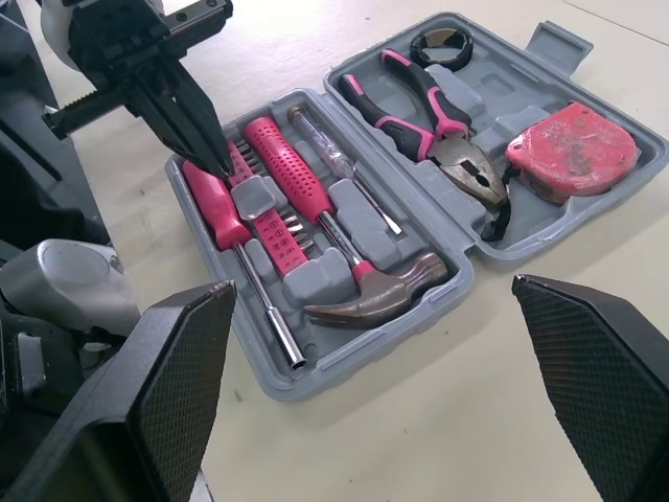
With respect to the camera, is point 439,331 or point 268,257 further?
point 268,257

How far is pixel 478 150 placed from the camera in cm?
24.4

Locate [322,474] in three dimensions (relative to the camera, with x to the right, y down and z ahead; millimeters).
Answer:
(-6, 101, 186)

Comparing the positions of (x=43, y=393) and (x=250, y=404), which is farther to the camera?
(x=43, y=393)

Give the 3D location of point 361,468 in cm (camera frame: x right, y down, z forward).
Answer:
(1.2, 9.7, 18.4)

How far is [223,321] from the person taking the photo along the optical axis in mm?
93

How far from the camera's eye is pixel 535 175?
0.737ft

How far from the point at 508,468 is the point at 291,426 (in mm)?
99

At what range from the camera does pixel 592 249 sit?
0.216 meters

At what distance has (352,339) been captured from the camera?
8.12 inches

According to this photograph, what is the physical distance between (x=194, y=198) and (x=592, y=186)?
9.23 inches

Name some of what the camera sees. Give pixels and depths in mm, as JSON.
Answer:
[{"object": "pink-handled screwdriver", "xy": [209, 192], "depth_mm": 266}]

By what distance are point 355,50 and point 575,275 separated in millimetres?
256

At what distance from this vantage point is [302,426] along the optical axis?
199 millimetres

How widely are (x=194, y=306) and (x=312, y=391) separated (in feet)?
0.401

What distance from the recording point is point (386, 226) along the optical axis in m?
0.231

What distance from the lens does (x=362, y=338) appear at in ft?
0.632

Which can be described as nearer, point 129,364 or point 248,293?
point 129,364
